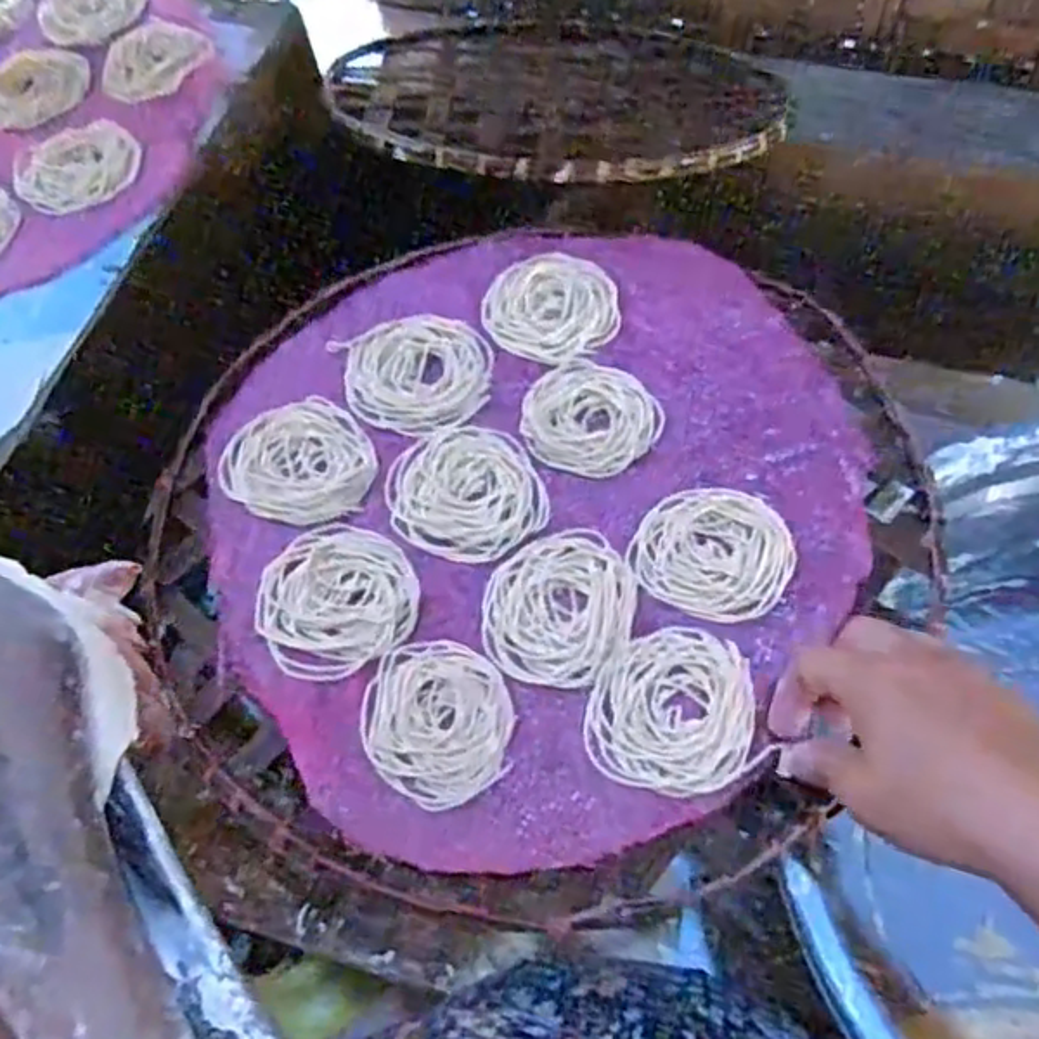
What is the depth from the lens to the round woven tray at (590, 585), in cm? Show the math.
Opposite edges: (145, 580), (942, 580)
Actual span parallel to the image plane ≈ 40.0 cm
Span in the image = 942 - 145 = 797 px
Focal length ≈ 960 px
Distance = focal length × actual span / span in the image = 960 × 40.0 / 797 = 48.2 cm
